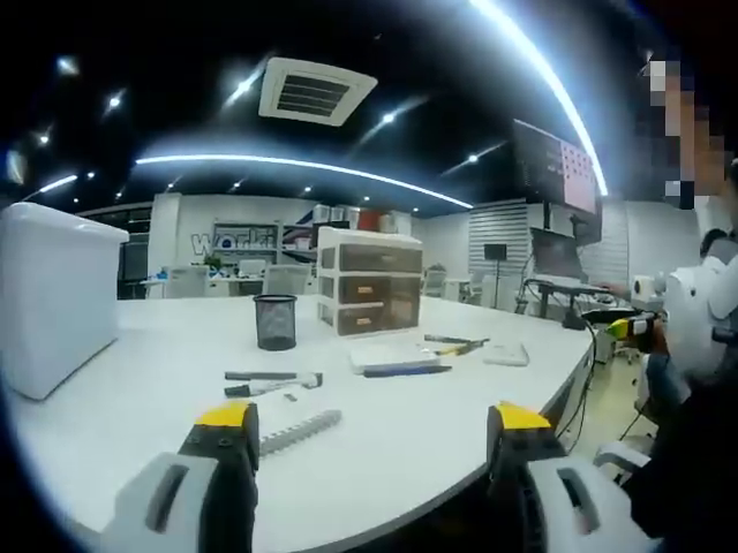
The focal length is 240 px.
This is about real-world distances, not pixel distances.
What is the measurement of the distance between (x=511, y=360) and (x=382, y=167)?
13.788 feet

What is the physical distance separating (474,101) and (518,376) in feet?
9.398

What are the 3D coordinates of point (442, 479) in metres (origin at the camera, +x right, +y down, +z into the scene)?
(0.053, 0.146, 0.142)

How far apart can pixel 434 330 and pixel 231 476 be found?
600mm

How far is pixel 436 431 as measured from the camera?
21.0 cm

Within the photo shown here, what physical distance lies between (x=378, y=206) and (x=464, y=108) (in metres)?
4.131

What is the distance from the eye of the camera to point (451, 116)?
2275 millimetres

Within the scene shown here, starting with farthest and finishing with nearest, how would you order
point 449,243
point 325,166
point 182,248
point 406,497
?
point 449,243, point 182,248, point 325,166, point 406,497

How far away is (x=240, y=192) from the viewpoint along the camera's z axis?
454.8cm

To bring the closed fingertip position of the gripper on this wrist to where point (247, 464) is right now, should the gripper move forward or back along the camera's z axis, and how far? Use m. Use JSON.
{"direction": "back", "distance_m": 0.063}

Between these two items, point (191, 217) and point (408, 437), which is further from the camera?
point (191, 217)

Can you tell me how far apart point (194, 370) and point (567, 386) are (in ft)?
2.062

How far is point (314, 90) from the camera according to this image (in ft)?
5.020

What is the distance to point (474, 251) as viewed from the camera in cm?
537.3

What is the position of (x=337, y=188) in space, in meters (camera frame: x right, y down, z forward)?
(-0.801, -2.254, 4.935)

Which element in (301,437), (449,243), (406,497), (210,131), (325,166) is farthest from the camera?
(449,243)

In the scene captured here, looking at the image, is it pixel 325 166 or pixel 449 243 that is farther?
pixel 449 243

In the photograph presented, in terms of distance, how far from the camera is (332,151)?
328.2cm

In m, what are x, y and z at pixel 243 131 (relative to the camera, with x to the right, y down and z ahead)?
(-1.751, -2.152, 2.404)

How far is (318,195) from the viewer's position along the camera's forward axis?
5.249 meters

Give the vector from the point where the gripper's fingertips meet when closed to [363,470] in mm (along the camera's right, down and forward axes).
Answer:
(-6, 92, 32)

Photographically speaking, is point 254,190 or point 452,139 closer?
point 452,139

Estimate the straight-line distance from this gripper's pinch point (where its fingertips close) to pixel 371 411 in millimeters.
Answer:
149

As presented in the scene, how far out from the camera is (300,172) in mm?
4077

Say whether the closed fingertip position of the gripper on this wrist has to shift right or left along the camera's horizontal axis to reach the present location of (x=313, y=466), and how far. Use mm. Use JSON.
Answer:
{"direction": "left", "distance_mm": 47}

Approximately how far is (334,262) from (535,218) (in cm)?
535.5

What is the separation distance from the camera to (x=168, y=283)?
1650 mm
